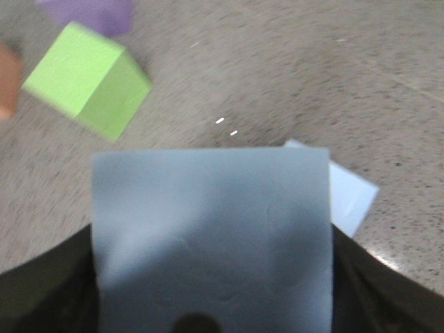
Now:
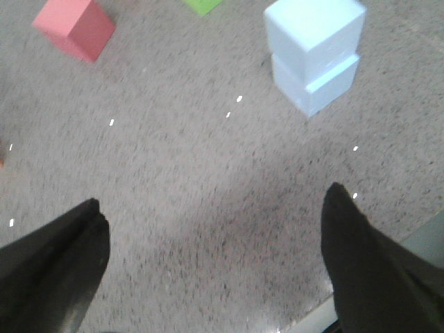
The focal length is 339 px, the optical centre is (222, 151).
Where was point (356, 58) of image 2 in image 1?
[375, 193]
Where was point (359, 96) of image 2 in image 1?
[378, 214]
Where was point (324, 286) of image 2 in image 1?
out of view
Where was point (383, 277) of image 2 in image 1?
on the gripper
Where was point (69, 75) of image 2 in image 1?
out of view
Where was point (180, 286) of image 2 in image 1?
out of view
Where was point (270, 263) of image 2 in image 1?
out of view
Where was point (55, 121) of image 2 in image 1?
out of view
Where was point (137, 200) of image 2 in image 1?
out of view
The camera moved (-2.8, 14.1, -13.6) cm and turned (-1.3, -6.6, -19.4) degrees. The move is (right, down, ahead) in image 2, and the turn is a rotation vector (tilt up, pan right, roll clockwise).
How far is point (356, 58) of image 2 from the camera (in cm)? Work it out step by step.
Match in image 1: (375, 193)
Lens distortion: small
With the camera's turn undone = (375, 193) rotated by (1.3, 6.6, 19.4) degrees = (400, 245)
Disparity in y = 245 - 58 = 187 px
Pixels from centre = 245 - 151 = 94 px
Depth = (focal length · move down - pixels from centre · move ahead) / disparity = (339 · 14.1 - 94 · (-13.6)) / 187 = (4779.9 - (-1278.4)) / 187 = 6058.3 / 187 = 32.4 cm
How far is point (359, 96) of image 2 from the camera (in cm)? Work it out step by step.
Match in image 1: (378, 214)
Lens distortion: small
With the camera's turn undone = (378, 214) rotated by (1.3, 6.6, 19.4) degrees = (395, 267)
Disparity in y = 267 - 96 = 171 px
Pixels from centre = 267 - 151 = 116 px
Depth = (focal length · move down - pixels from centre · move ahead) / disparity = (339 · 14.1 - 116 · (-13.6)) / 171 = (4779.9 - (-1577.6)) / 171 = 6357.5 / 171 = 37.2 cm
